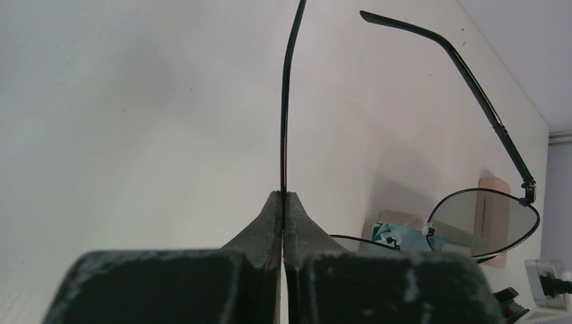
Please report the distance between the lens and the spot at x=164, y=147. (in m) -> Depth: 0.252 m.
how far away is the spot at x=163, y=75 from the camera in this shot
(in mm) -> Estimated at 256 mm.
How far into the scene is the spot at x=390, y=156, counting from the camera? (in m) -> I'd say 0.421 m.
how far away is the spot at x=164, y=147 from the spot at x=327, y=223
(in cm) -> About 20.0 cm.
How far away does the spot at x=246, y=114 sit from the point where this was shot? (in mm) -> 298 mm from the camera.
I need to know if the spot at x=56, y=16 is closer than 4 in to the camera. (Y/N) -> N.
